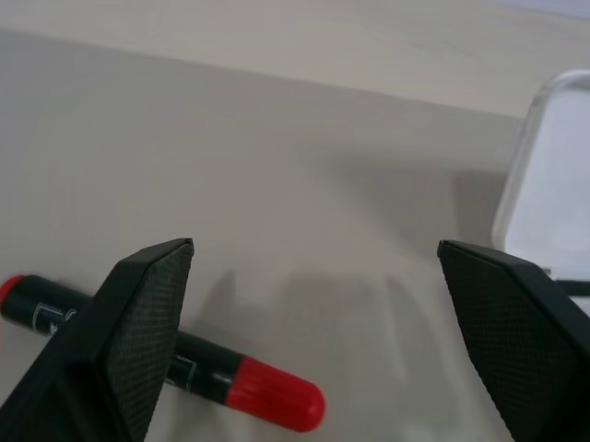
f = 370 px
Input: Find the distance between point x=494, y=290 and point x=304, y=280. I need it in cm.
Output: That's roughly 7.7cm.
Input: Seen from the camera, which is farther off, point x=318, y=331 or point x=494, y=290?
Output: Point x=318, y=331.
Input: Camera-to-point x=216, y=379 range in cm?
Output: It's roughly 11.0cm from the lens.
Input: I want to know how far point x=14, y=288 is from the camera. I need it in cm.
Output: About 11.7cm from the camera.
Input: Between point x=304, y=280 and point x=194, y=370, which is nearer the lens?
Output: Going with point x=194, y=370.
